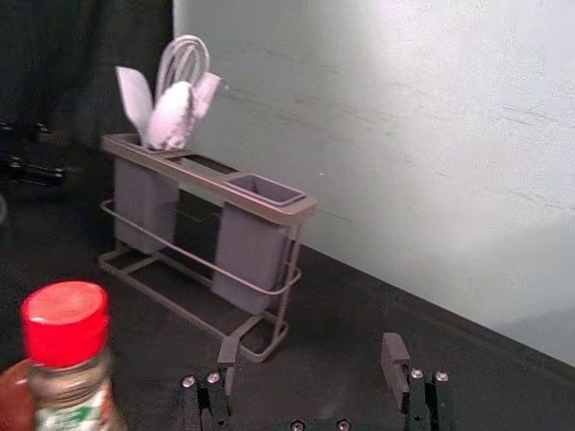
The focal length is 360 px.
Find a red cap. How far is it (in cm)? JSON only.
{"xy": [65, 314], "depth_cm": 14.4}
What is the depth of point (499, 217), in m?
0.717
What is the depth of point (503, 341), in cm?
46.4
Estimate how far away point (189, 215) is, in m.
0.614
